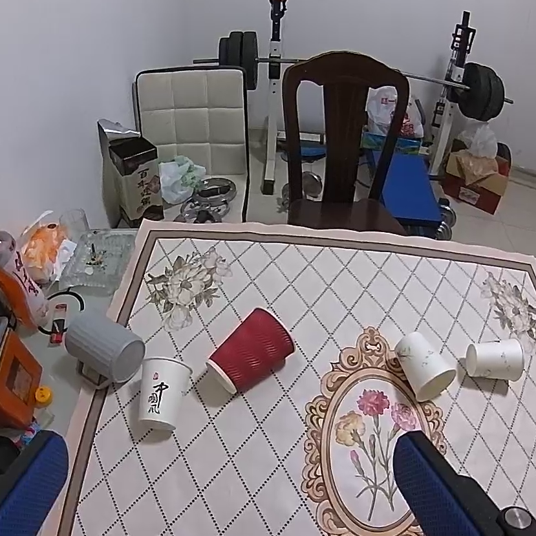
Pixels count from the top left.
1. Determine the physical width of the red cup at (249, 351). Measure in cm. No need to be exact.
8cm
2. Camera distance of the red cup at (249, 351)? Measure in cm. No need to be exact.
55cm
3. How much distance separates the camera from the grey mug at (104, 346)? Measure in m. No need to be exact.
0.56m
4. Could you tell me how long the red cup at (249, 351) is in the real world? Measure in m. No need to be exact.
0.12m
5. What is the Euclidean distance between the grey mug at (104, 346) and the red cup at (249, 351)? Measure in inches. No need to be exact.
8in
